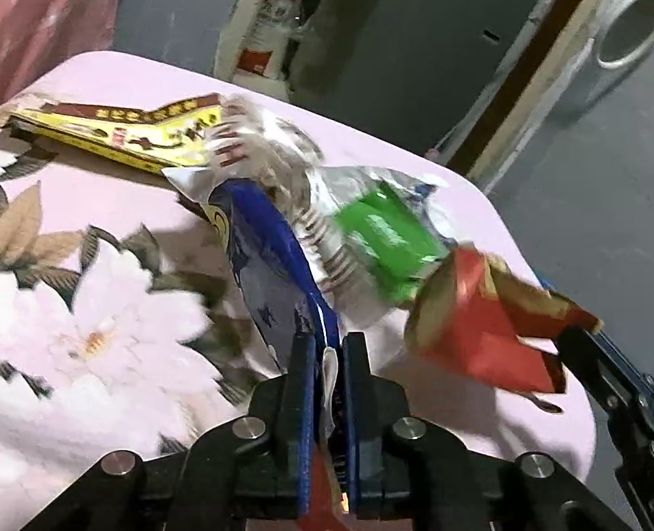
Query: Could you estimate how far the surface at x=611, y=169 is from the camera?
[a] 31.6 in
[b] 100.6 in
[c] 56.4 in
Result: [a]
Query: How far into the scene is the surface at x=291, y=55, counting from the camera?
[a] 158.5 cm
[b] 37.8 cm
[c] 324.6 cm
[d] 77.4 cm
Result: [a]
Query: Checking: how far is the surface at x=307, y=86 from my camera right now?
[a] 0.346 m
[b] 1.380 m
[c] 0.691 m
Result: [b]
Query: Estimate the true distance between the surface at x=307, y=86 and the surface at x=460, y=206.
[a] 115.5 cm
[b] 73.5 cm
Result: [a]
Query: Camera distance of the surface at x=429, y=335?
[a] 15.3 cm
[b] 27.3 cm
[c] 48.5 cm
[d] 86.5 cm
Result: [a]
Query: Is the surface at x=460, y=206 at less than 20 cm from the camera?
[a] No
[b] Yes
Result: [a]
